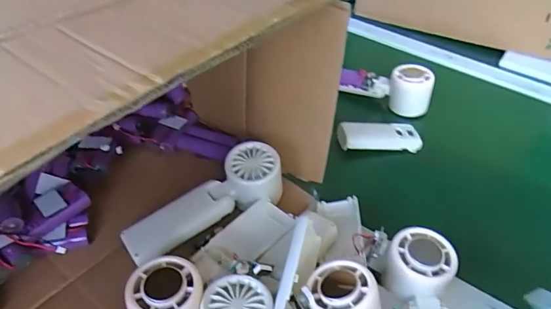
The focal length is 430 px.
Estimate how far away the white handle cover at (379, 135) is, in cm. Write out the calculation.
Edges: (337, 136), (421, 139)
Physical size ≈ 11.0 cm
Size in pixels = √((421 - 337)² + (139 - 136)²) = 84 px
Depth = focal length × physical size / size in pixels = 430 × 11.0 / 84 = 56.3 cm
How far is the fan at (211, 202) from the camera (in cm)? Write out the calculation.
Edges: (120, 236), (280, 163)
Physical size ≈ 17.6 cm
Size in pixels = √((280 - 120)² + (236 - 163)²) = 176 px
Depth = focal length × physical size / size in pixels = 430 × 17.6 / 176 = 43.0 cm
